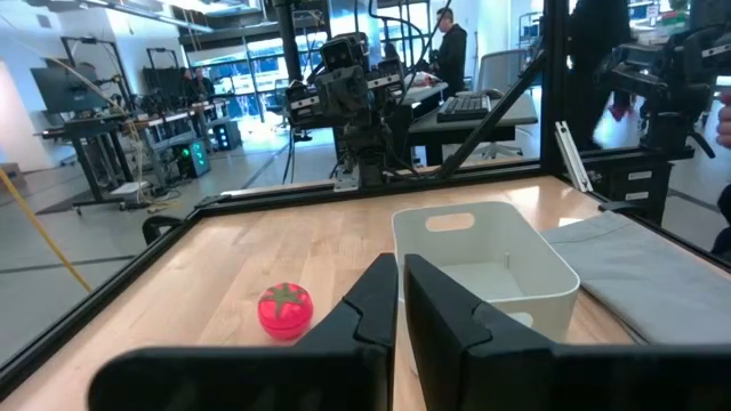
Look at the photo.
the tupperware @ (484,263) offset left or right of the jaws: 0.13m right.
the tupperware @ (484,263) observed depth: 0.45m.
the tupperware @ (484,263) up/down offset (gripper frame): 0.16m down.
